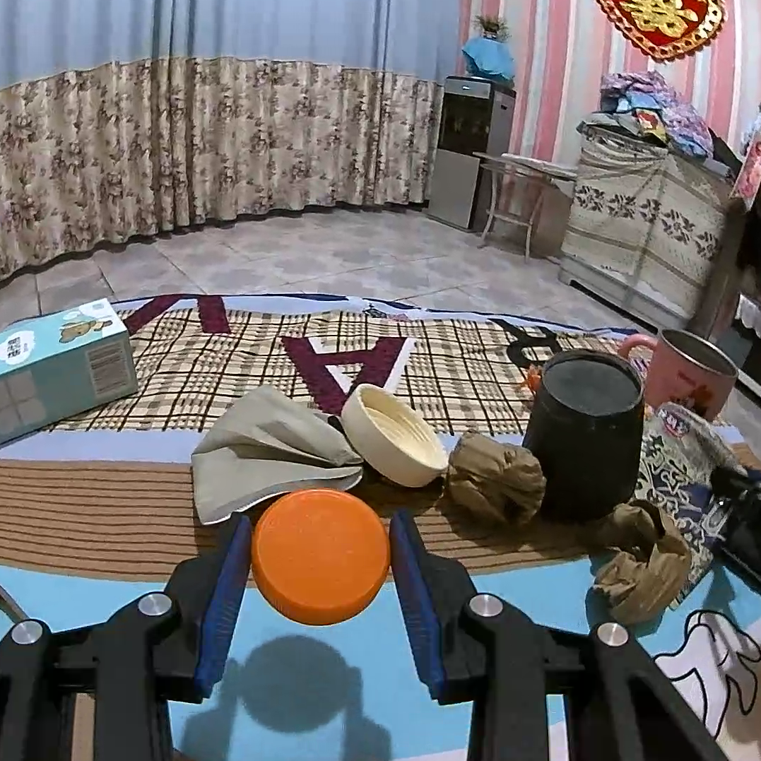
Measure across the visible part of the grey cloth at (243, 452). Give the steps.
Real size ~ 7.3 cm
Edge pixels: (191, 466), (336, 430)
Size in the image = sqrt((336 - 191)**2 + (466 - 430)**2) = 149 px
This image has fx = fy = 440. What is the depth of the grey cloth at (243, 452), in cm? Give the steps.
Distance = focal length * real size / size in the image = 440 * 7.3 / 149 = 21.6 cm
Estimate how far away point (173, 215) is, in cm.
200.0
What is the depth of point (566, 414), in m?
0.175
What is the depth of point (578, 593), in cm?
17.2
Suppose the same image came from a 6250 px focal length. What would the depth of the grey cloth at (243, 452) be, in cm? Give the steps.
Distance = focal length * real size / size in the image = 6250 * 7.3 / 149 = 306.2 cm
